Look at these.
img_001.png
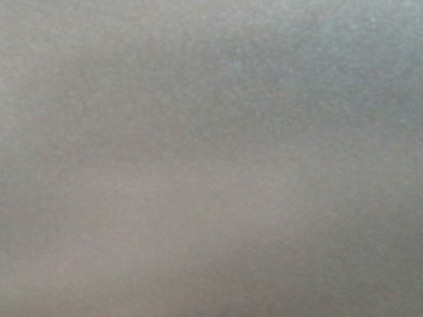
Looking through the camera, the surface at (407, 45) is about 166mm away.
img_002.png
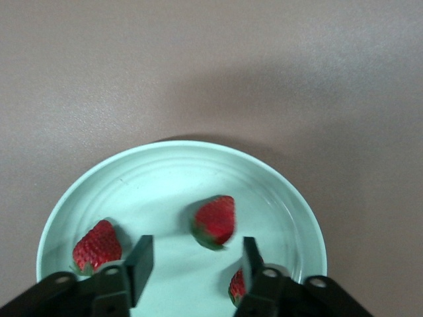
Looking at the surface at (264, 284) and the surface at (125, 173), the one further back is the surface at (125, 173).
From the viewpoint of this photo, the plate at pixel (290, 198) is 175mm away.
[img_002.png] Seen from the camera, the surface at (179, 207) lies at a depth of 190mm.
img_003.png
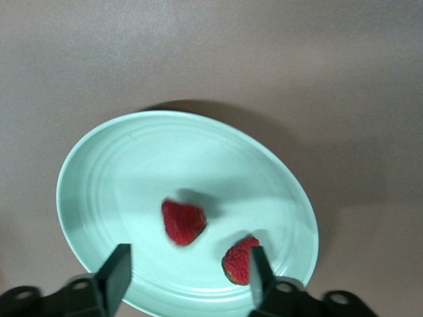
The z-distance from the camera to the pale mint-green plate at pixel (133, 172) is 221mm.
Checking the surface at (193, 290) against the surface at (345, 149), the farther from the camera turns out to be the surface at (193, 290).
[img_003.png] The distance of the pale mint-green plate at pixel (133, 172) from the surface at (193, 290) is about 125mm.
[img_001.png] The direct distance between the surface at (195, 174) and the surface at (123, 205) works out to 21mm.
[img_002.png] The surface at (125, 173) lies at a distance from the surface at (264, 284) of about 118mm.
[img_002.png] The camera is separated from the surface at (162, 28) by 168mm.
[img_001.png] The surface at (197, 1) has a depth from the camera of 153mm.
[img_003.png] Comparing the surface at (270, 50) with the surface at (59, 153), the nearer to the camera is the surface at (270, 50).
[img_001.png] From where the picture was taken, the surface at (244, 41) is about 157mm away.
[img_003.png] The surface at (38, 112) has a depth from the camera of 220mm.
